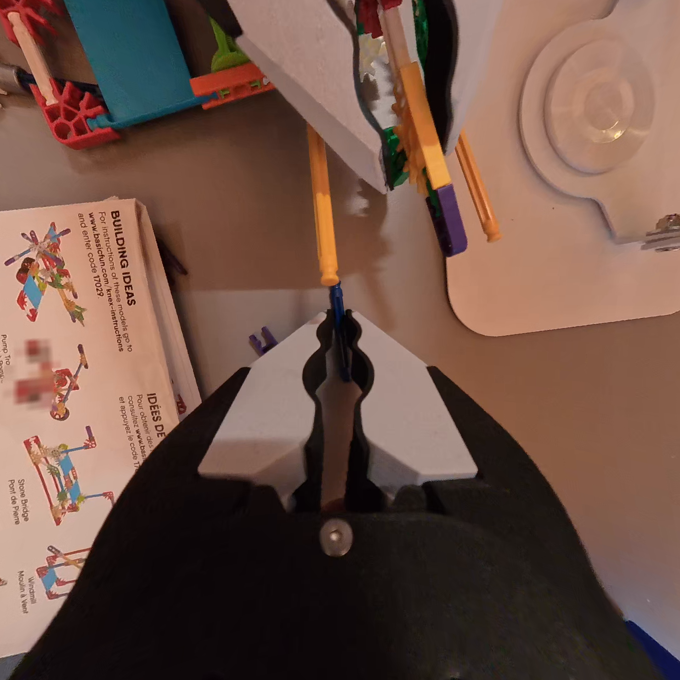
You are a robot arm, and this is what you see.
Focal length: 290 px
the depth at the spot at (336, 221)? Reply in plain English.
The depth of the spot at (336, 221) is 15 cm.
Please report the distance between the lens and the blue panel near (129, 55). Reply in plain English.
The depth of the blue panel near (129, 55) is 12 cm.
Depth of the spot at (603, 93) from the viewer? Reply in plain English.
Along the camera's viewing axis, the spot at (603, 93) is 15 cm out.
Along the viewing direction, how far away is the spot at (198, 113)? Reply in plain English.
The picture puts the spot at (198, 113) at a depth of 14 cm.
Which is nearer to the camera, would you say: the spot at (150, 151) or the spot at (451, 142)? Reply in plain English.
Of the two, the spot at (150, 151) and the spot at (451, 142), the one nearest the camera is the spot at (451, 142).
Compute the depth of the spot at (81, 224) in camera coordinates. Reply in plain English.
The distance from the camera to the spot at (81, 224) is 12 cm.
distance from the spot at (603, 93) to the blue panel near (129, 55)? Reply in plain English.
Going straight from the spot at (603, 93) to the blue panel near (129, 55) covers 23 cm.
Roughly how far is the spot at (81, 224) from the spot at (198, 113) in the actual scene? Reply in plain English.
distance from the spot at (81, 224) to the spot at (198, 113) is roughly 7 cm
